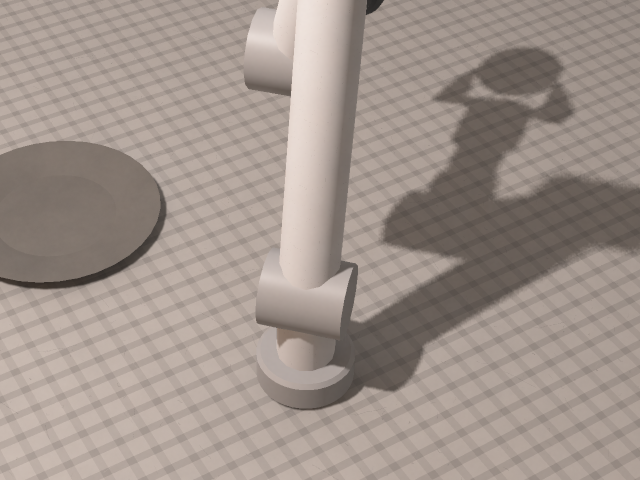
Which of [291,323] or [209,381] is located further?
[209,381]

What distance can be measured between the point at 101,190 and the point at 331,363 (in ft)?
1.23

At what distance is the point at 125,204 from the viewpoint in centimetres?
138.6

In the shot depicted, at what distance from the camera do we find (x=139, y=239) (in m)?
1.34

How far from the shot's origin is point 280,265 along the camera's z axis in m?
1.13

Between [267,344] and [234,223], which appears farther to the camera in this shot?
[234,223]

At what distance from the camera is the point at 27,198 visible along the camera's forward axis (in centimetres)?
139.4

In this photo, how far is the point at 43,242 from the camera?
1344 millimetres

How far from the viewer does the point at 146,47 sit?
5.301 feet

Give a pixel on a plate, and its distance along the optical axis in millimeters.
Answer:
(71, 210), 1382 millimeters

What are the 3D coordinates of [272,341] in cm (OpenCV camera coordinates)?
(-4.6, 9.7, 120.9)

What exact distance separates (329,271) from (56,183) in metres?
0.44

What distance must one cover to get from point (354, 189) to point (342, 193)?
1.151 ft

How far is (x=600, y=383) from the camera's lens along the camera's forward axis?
122.8 cm

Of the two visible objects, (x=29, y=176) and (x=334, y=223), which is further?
(x=29, y=176)

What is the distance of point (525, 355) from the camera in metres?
1.25

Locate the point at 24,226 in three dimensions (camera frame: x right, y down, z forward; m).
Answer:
(-0.319, -0.015, 1.361)

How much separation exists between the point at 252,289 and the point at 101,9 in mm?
559
